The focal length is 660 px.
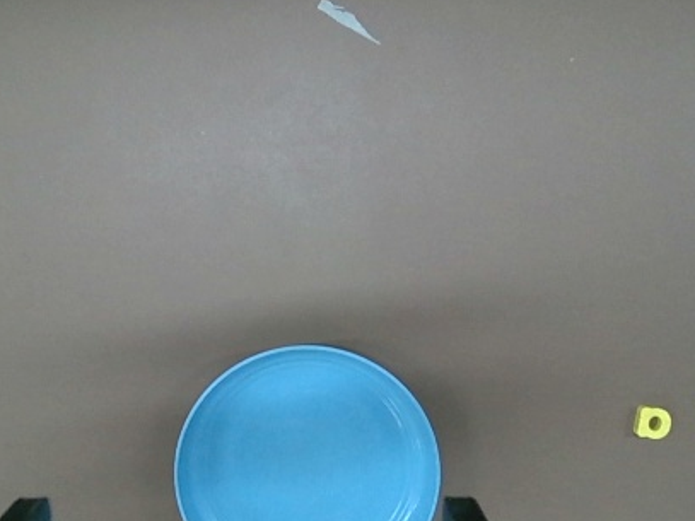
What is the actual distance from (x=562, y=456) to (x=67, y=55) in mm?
487

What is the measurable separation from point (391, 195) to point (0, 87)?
0.304m

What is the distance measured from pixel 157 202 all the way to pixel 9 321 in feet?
0.483

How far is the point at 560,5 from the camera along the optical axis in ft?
1.651

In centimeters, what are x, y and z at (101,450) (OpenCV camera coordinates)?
(-19.1, 14.7, 49.8)

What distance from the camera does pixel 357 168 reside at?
49.9cm

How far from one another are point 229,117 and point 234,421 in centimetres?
23.0

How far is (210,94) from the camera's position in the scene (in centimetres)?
48.6

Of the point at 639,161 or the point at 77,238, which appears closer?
the point at 77,238

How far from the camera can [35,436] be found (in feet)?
1.617

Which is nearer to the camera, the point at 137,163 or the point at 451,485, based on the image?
the point at 137,163

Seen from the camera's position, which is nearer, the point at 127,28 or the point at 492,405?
the point at 127,28

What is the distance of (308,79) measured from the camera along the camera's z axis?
491 mm

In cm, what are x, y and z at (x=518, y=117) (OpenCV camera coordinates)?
(12.7, -10.7, 50.6)

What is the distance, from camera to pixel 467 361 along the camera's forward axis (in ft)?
1.696

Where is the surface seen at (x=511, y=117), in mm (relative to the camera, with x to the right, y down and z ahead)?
(121, -107, 506)

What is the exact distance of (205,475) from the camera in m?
0.496

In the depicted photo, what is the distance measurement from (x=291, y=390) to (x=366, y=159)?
0.601 feet

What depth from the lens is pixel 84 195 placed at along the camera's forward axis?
48.3 centimetres

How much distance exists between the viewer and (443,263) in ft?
1.673

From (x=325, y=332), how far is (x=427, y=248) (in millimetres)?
100
